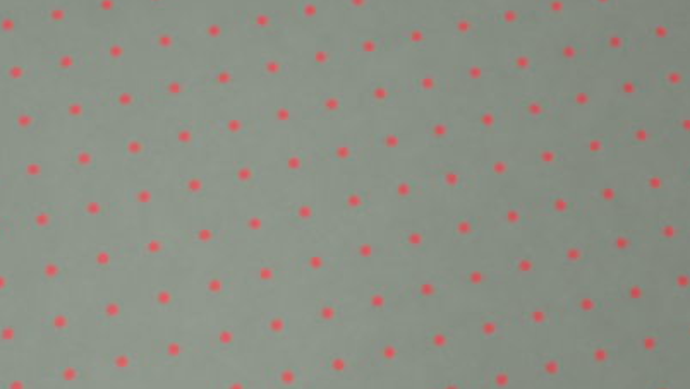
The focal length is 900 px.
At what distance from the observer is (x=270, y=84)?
321mm

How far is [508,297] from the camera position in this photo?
31.8 cm

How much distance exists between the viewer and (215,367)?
12.32 inches

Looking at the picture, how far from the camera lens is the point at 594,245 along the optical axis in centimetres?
32.0
